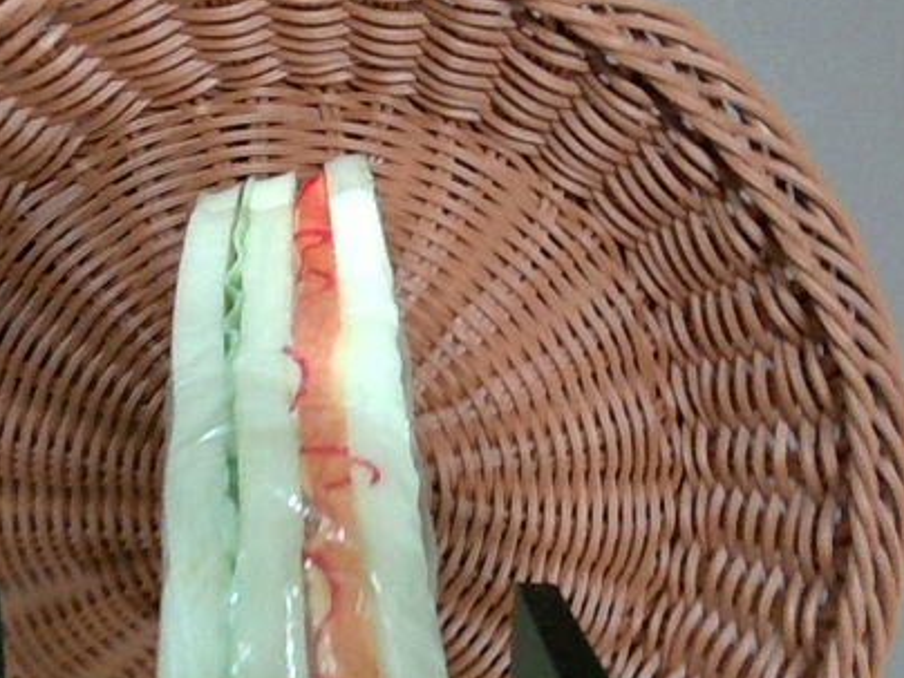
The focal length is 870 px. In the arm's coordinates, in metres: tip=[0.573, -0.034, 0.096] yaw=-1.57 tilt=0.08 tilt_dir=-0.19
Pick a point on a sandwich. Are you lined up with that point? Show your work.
Sandwich: pixel (303, 556)
Where the gripper would land: (263, 595)
Offset right in the picture ~ 0.008 m
Offset up in the picture ~ 0.010 m
Picture right, in the arm's axes = (cos(yaw), sin(yaw)) = (cos(-1.57), sin(-1.57)) = (0.001, -1.000)
Picture up, in the arm's axes = (-sin(yaw), cos(yaw)) = (1.000, 0.001)
Move = offset right * picture right + offset up * picture up = 0.008 * (0.001, -1.000) + 0.010 * (1.000, 0.001) = (0.010, -0.008) m
Goal = tip + move = (0.573, -0.034) + (0.010, -0.008) = (0.583, -0.042) m
Length of the move = sqrt(0.010**2 + (-0.008)**2) = 0.013 m
Lined up (within 0.02 m)? 0.013 < 0.02, so yes
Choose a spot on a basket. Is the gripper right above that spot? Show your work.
Basket: pixel (658, 285)
Where the gripper would land: (263, 595)
Offset right in the picture ~ 0.106 m
Offset up in the picture ~ 0.053 m
Picture right, in the arm's axes = (cos(yaw), sin(yaw)) = (cos(-1.57), sin(-1.57)) = (0.001, -1.000)
Picture up, in the arm's axes = (-sin(yaw), cos(yaw)) = (1.000, 0.001)
Move = offset right * picture right + offset up * picture up = 0.106 * (0.001, -1.000) + 0.053 * (1.000, 0.001) = (0.053, -0.106) m
Goal = tip + move = (0.573, -0.034) + (0.053, -0.106) = (0.626, -0.140) m
Length of the move = sqrt(0.053**2 + (-0.106)**2) = 0.119 m
Lined up (within 0.02 m)? 0.119 >= 0.02, so no
